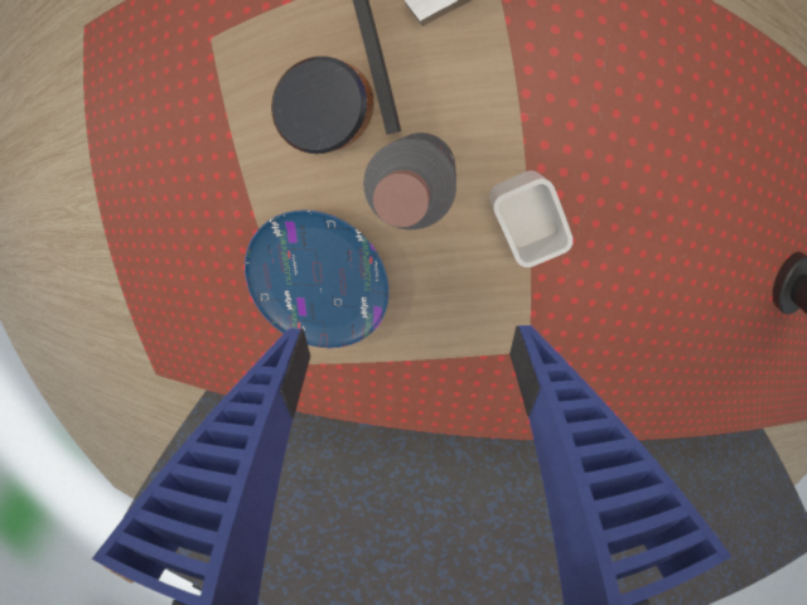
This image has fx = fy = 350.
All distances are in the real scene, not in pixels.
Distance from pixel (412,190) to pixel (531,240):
17.6 centimeters
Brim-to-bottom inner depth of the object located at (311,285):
1.1 centimeters
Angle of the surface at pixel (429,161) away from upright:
34°
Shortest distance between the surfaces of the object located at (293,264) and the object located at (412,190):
5.2 centimeters
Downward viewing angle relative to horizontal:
58°
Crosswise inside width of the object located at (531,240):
4.5 centimeters
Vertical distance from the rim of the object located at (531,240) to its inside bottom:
3.7 centimeters
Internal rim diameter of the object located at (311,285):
16.0 centimeters
